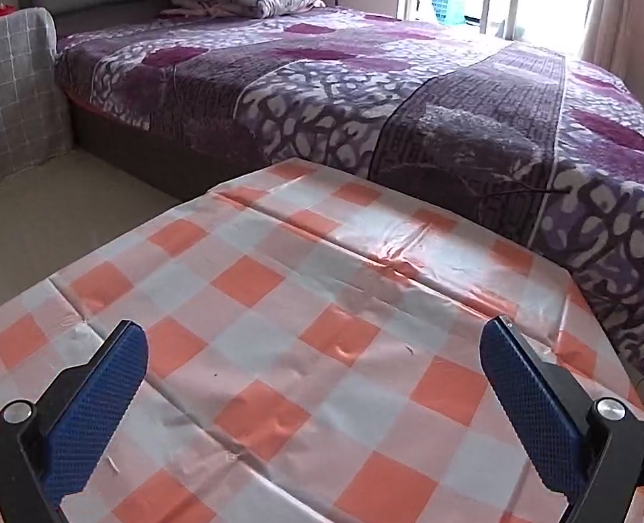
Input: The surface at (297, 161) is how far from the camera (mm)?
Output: About 655 mm.
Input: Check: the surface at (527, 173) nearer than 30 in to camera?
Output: Yes.
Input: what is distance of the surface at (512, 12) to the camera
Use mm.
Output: About 1987 mm.
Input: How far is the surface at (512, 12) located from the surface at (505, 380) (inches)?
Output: About 104.9 in.
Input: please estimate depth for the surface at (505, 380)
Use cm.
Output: About 10.0 cm.
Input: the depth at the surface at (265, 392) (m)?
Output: About 0.327 m.
